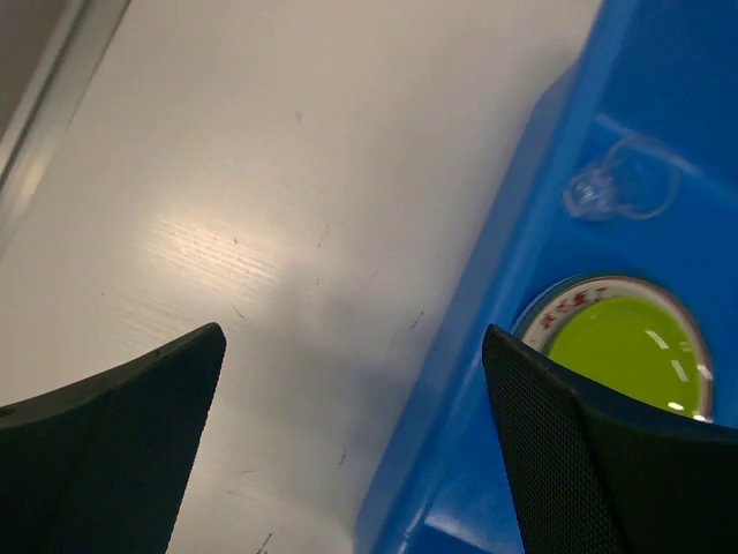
What's the depth to the point at [617, 186]? I need it in millimeters.
=> 414
The point at [118, 533] vs the green plate at [629, 352], which is nearer the lens?
=> point at [118, 533]
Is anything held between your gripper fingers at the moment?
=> No, nothing is held.
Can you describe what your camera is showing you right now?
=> Two dark gripper fingers hang over a scuffed, pale surface and a blue bin that holds a clear object and a stack of round dishes with a lime-green one on top.
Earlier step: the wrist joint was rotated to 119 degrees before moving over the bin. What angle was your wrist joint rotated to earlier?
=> 119 degrees
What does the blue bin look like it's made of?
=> It looks like it's made of plastic.
